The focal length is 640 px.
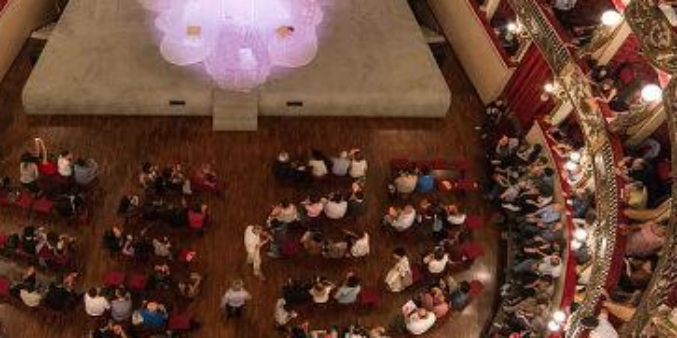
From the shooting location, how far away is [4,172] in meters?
13.1

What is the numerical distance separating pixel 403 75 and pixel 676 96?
599 centimetres

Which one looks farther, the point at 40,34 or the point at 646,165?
the point at 40,34

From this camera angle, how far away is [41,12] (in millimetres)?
16145

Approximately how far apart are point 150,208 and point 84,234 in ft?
4.84

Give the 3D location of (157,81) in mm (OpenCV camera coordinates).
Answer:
(-4168, -2004, 14072)

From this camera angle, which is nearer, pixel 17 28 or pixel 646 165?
pixel 646 165

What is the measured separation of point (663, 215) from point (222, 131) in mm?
8640

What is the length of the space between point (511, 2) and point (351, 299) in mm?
7336

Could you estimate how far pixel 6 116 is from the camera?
14.0m

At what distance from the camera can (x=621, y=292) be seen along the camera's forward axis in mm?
10506

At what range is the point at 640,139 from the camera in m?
12.3

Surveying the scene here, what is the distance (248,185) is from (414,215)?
3533 millimetres

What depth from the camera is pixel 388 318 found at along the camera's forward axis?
12625 mm

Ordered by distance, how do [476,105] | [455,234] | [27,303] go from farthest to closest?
[476,105] → [455,234] → [27,303]

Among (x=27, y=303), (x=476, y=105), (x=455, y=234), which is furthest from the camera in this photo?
(x=476, y=105)

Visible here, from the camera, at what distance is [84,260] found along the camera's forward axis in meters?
12.2

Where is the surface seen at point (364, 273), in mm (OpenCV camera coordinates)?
(428, 2055, 13100)

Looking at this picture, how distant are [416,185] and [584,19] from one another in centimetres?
466

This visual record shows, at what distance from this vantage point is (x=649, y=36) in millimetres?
10705

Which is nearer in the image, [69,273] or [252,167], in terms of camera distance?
[69,273]

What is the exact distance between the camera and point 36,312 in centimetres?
1153

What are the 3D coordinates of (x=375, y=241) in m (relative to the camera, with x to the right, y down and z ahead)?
(0.67, 1.48, 13.58)
